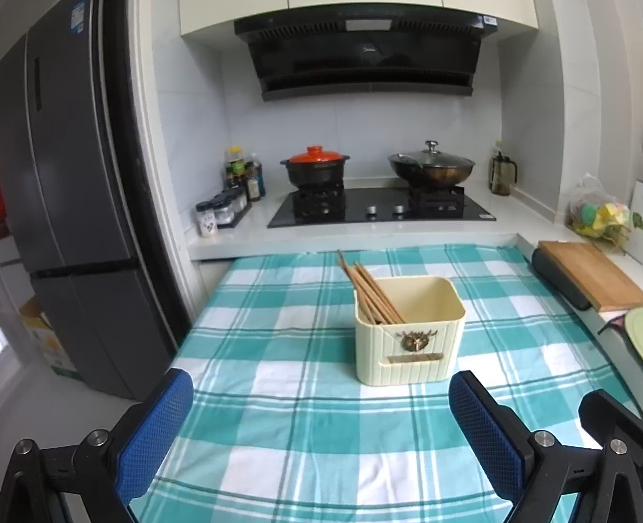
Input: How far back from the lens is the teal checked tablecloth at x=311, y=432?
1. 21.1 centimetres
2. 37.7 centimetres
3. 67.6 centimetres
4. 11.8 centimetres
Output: 2
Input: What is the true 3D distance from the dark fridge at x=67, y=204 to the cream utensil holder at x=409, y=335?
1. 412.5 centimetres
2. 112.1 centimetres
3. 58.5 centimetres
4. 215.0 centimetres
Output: 2
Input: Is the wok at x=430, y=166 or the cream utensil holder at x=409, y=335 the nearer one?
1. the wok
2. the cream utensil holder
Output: 2
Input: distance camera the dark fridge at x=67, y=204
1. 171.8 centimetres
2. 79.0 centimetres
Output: 2
